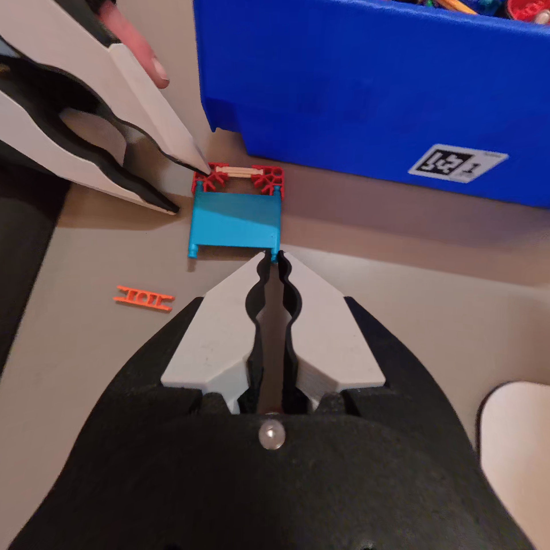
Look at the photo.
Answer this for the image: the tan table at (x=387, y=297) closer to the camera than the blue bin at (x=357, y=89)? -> no
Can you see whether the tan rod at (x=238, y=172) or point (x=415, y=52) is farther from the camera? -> the tan rod at (x=238, y=172)
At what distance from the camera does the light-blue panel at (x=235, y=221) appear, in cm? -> ~15.5 centimeters
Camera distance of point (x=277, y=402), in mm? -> ~148 millimeters
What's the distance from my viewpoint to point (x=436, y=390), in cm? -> ~6.2 centimeters
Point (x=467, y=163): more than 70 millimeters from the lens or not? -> yes
